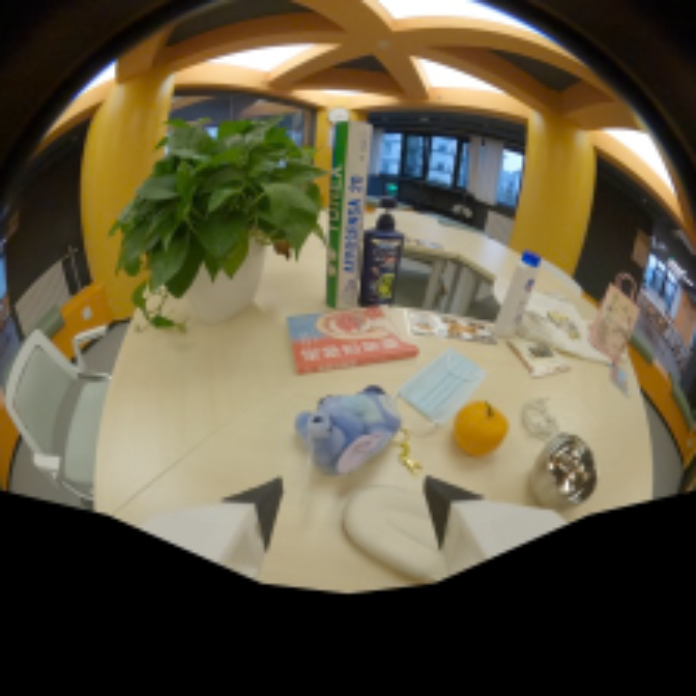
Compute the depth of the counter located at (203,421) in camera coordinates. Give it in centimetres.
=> roughly 32.5 cm
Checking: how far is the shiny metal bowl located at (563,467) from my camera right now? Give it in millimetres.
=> roughly 216 mm
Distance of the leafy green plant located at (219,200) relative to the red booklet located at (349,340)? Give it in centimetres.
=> roughly 30.5 cm
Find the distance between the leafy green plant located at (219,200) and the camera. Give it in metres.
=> roughly 0.253 m
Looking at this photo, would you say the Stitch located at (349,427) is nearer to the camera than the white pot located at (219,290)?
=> yes
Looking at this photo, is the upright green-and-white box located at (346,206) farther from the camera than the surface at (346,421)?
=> yes
